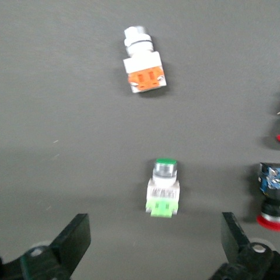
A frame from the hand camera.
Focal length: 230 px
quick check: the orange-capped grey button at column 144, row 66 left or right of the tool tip left
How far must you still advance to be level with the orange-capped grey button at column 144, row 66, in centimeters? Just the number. 8.0
